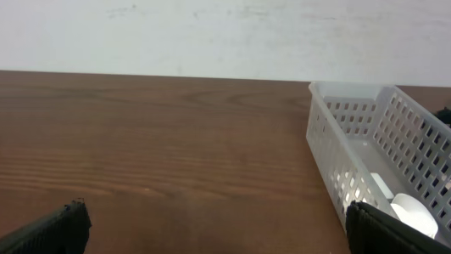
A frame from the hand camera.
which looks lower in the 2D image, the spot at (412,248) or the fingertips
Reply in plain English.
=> The spot at (412,248) is lower in the 2D image.
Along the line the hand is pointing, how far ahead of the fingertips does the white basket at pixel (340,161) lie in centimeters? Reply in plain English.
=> That'd be 17.1 cm.
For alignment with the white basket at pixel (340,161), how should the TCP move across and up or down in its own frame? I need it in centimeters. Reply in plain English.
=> The in-plane displacement from the gripper axis to the white basket at pixel (340,161) amounts to 13.4 cm to the right and 9.6 cm down.
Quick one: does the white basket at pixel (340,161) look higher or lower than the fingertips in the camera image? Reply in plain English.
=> The white basket at pixel (340,161) is higher in the camera image.
